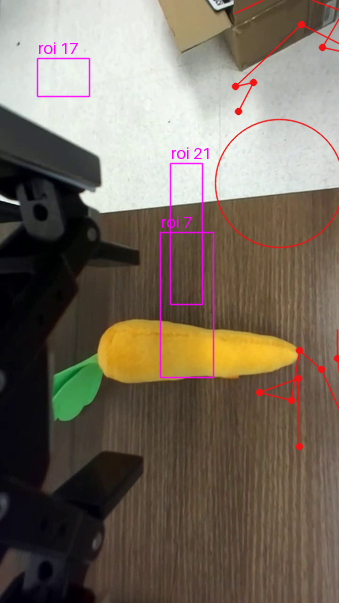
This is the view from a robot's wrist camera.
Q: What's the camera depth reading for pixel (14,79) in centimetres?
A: 137
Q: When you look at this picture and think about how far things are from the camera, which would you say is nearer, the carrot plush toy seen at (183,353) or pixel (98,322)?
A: carrot plush toy seen at (183,353)
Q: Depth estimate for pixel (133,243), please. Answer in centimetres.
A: 26
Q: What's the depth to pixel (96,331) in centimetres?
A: 26
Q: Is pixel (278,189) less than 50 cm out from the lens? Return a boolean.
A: False
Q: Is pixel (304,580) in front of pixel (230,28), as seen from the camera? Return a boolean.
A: True
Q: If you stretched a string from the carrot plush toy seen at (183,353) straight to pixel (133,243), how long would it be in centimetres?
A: 11
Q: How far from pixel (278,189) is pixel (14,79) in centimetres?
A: 116
